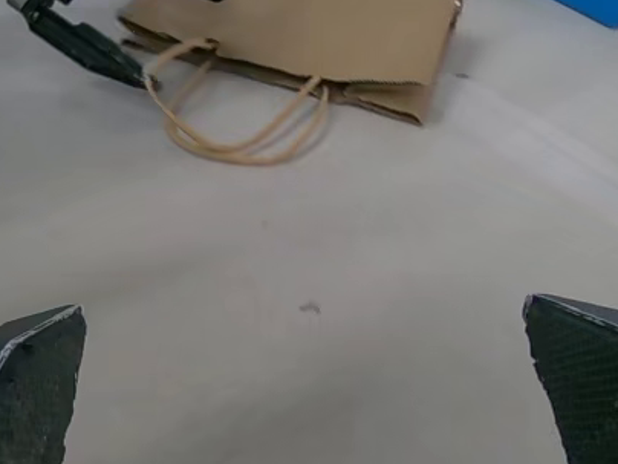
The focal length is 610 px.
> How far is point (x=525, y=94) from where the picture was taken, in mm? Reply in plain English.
Measured from the camera, point (x=525, y=94) is 383 millimeters away.
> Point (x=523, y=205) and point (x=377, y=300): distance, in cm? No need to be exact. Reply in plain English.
The segment joining point (x=523, y=205) and point (x=377, y=300) has a length of 10 centimeters.
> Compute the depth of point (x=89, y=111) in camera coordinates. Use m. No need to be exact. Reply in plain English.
Seen from the camera, point (x=89, y=111) lies at a depth of 0.30 meters.
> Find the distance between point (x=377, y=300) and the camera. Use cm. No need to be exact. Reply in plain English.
The range from the camera to point (x=377, y=300) is 23 centimeters.
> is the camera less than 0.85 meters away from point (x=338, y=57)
yes
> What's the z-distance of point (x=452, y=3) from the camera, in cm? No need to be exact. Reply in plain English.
Measured from the camera, point (x=452, y=3) is 37 centimeters away.
